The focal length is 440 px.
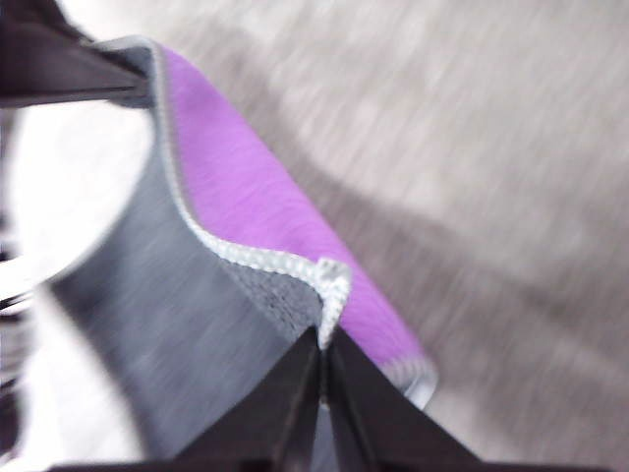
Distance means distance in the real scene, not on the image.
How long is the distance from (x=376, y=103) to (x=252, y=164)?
0.208ft

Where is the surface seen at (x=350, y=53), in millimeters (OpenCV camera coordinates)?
(11, -72, 177)

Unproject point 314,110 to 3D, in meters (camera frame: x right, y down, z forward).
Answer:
(-0.003, -0.052, 0.187)

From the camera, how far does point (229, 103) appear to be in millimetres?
221

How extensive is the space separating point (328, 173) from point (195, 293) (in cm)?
10.4

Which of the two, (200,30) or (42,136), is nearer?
(200,30)

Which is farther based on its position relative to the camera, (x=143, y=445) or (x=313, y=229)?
(x=143, y=445)

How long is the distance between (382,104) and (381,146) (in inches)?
0.62

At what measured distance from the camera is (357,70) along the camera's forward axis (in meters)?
0.17

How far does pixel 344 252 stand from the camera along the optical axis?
160 mm

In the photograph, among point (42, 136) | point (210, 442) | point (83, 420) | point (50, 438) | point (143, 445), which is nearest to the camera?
point (210, 442)

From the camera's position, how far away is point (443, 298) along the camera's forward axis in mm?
133

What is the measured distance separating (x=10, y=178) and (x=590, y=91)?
764mm

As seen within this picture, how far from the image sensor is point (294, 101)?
0.20 metres

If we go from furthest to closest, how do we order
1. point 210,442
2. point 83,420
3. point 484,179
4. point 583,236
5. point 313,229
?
1. point 83,420
2. point 313,229
3. point 484,179
4. point 583,236
5. point 210,442

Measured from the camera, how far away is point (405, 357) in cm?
13.0

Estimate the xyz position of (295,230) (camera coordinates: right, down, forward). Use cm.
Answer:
(-1.1, -0.2, 17.1)

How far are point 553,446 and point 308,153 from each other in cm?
13.1

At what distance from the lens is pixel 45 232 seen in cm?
47.1

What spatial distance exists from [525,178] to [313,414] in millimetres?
82

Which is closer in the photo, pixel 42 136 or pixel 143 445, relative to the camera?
pixel 143 445

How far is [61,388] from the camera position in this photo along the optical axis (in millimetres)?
371

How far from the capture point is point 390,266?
148 millimetres
